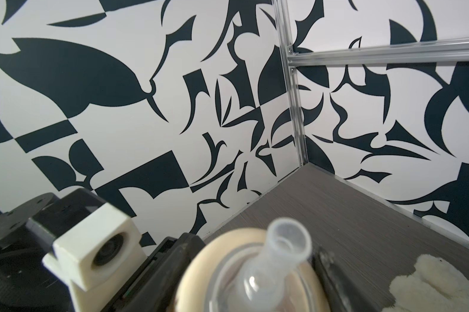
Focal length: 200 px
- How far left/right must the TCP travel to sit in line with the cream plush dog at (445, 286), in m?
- Right 0.295 m
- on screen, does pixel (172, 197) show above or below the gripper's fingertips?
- Above
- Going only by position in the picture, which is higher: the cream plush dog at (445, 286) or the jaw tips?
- The jaw tips
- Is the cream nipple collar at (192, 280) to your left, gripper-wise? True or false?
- True
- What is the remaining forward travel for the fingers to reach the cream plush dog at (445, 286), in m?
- 0.126 m
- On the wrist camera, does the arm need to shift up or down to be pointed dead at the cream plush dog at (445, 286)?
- Down
